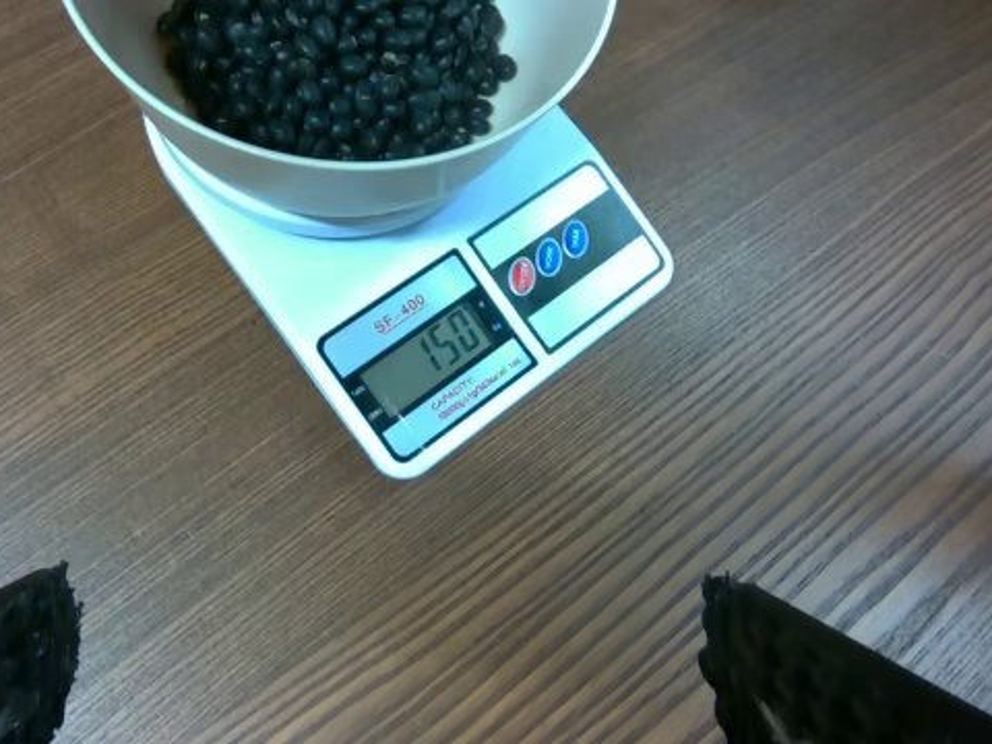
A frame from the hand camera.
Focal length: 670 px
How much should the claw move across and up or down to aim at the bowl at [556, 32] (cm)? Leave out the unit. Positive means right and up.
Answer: [5.0, 7.7]
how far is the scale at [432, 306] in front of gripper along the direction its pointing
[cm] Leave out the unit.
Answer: 16.9
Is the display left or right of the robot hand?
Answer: right
